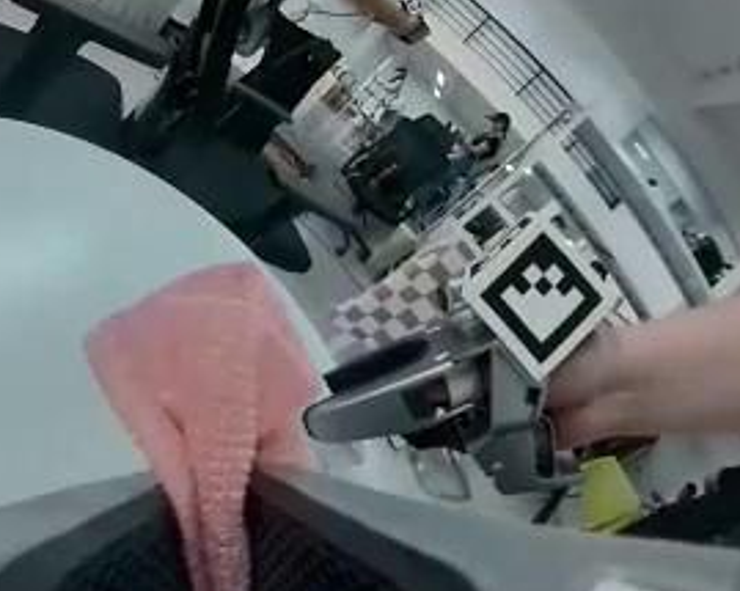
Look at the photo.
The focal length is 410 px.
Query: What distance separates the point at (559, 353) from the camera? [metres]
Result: 0.234 m from the camera.
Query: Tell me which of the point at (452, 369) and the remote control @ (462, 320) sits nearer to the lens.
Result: I don't see any remote control in this image.
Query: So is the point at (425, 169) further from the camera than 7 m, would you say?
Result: No.
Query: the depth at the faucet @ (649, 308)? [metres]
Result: The camera can't see the faucet from here.
